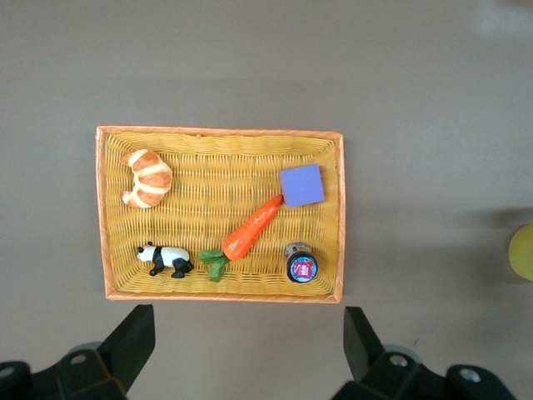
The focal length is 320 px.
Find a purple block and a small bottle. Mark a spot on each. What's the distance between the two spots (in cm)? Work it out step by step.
Purple block: pixel (302, 187), depth ≈ 51.9 cm
Small bottle: pixel (302, 267), depth ≈ 50.6 cm
Difference in the image plane ≈ 12.4 cm
Depth difference = 51.9 - 50.6 = 1.3 cm
Straight-line distance = √(difference in the image plane² + depth difference²) = √(12.4² + 1.3²) = 12.5 cm
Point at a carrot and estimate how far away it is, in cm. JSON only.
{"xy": [239, 242], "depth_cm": 54.5}
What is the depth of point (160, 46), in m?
0.56
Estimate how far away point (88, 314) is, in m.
0.60
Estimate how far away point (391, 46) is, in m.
0.57
